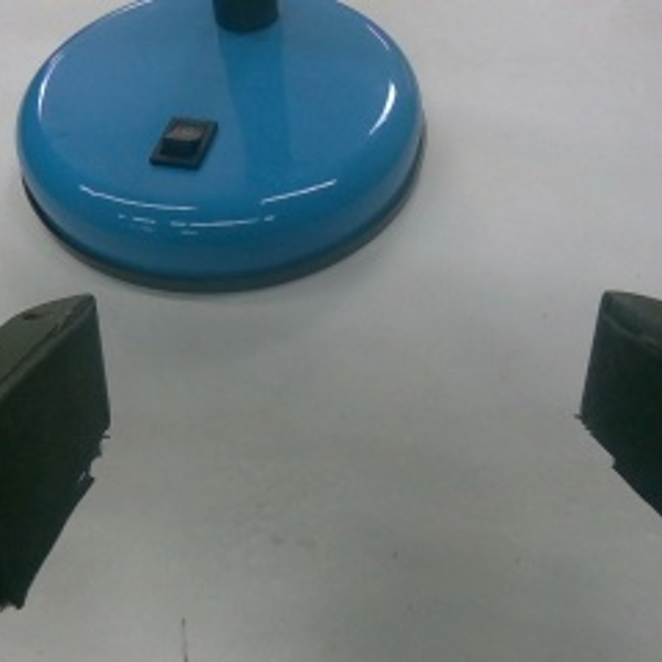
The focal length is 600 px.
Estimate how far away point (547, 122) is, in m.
0.224
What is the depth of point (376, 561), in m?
0.138
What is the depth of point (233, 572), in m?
0.137
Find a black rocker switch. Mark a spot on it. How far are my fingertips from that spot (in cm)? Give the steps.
Where the fingertips would meet: at (349, 376), depth ≈ 11.2 cm
Black rocker switch: at (183, 142), depth ≈ 17.9 cm
Ahead = object depth − fingertip depth = 17.9 − 11.2 = 6.7 cm
Right of the fingertips ≈ -4.4 cm
Down from the fingertips ≈ -6.5 cm
Distance = √(ahead² + right² + down²) = √(6.7² + (-4.4)² + (-6.5)²) = 10.3 cm
